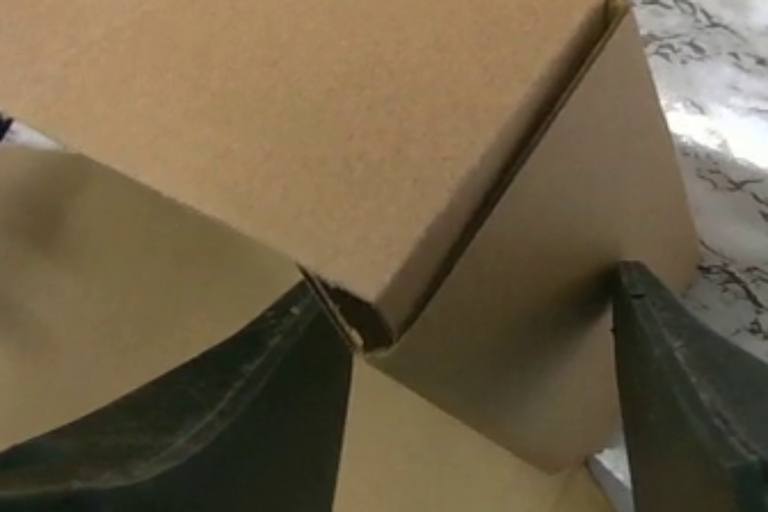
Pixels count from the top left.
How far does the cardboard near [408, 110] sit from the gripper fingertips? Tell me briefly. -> I'd put it at 0.047 m.
